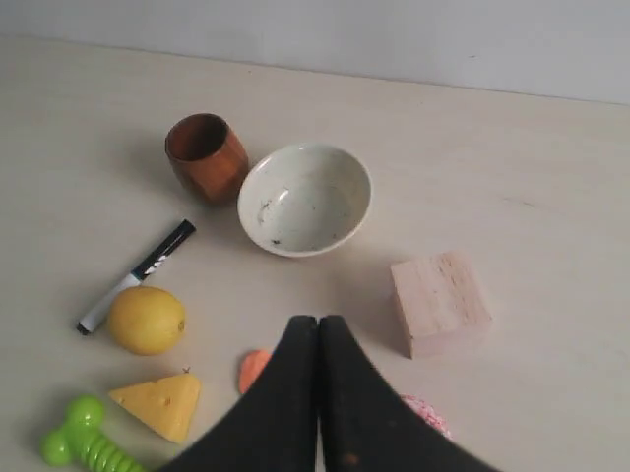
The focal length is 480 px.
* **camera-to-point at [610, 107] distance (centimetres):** 51.0
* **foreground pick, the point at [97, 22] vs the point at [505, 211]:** point at [505, 211]
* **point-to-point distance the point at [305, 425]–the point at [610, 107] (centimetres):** 55.5
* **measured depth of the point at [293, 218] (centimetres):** 49.4
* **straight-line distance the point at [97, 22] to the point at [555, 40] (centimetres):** 59.1
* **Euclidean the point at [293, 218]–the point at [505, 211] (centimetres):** 20.6
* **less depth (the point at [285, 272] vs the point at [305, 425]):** point at [305, 425]
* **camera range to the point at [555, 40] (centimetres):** 47.1
